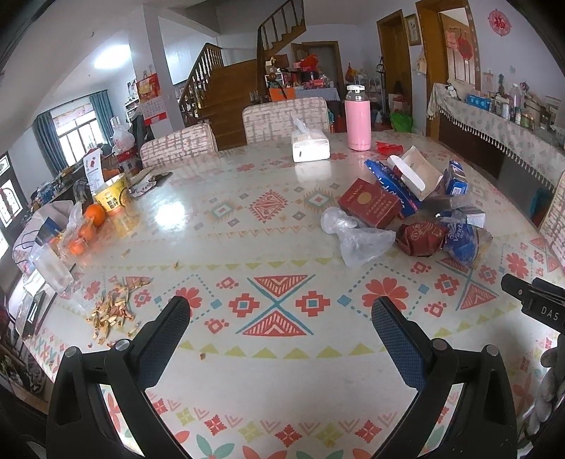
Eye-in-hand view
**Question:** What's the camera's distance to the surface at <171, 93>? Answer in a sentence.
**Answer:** Relative to the camera, the surface at <171, 93> sits at a depth of 222.8 cm.

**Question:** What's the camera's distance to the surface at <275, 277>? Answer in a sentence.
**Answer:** Relative to the camera, the surface at <275, 277> sits at a depth of 27.2 cm.

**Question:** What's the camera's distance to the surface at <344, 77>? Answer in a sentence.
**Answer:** Relative to the camera, the surface at <344, 77> sits at a depth of 375.3 cm.

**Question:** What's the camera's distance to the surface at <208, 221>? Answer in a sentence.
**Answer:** Relative to the camera, the surface at <208, 221> sits at a depth of 40.2 cm.

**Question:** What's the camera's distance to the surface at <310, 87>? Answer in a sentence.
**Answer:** Relative to the camera, the surface at <310, 87> sits at a depth of 252.8 cm.

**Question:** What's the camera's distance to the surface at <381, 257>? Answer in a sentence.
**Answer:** Relative to the camera, the surface at <381, 257> sits at a depth of 26.3 cm.

